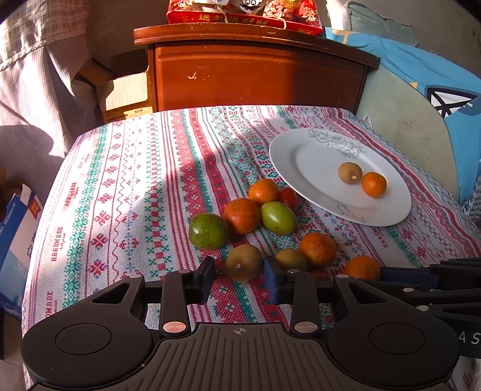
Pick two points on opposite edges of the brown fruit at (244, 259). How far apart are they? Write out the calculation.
True size ≈ 2.8 cm
Edges: (242, 282), (246, 244)
Size in pixels = √((246 − 242)² + (282 − 244)²) = 38 px
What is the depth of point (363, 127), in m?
0.41
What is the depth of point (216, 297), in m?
0.15
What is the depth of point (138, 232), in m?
0.18
